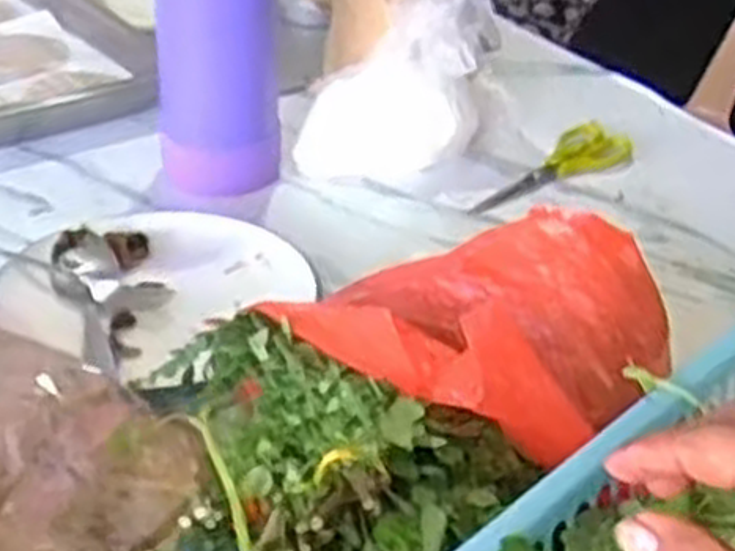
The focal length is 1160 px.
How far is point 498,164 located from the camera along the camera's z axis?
1.036 m

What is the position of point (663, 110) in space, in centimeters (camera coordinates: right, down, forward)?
(28.8, -16.0, 110.8)

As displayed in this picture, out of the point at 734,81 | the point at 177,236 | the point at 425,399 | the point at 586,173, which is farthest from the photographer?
the point at 734,81

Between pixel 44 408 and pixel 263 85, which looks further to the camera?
pixel 263 85

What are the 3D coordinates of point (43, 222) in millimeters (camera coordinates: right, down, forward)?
(-240, -40, 896)

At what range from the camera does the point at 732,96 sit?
1777 mm

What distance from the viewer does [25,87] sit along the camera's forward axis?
3.587ft

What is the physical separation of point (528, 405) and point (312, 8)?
2.676 ft

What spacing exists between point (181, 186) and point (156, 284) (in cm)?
16.4

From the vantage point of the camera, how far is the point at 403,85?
38.68 inches

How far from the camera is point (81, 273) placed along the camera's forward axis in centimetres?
80.4

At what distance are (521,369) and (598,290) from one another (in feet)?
0.329

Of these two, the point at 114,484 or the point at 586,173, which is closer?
the point at 114,484

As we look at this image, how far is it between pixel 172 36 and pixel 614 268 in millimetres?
429

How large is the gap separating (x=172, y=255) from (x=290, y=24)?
51.6 centimetres

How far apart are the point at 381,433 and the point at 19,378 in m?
0.196

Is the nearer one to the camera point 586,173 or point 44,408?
point 44,408

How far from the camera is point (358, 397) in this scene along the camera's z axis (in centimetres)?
53.5

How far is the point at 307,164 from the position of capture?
1008 millimetres

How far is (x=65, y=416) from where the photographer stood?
57.6 centimetres

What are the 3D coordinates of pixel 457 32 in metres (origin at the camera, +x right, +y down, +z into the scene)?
(0.075, -0.204, 0.967)

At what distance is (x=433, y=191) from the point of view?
98.1 centimetres

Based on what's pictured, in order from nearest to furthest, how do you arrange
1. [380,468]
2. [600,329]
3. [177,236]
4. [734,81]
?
[380,468] → [600,329] → [177,236] → [734,81]
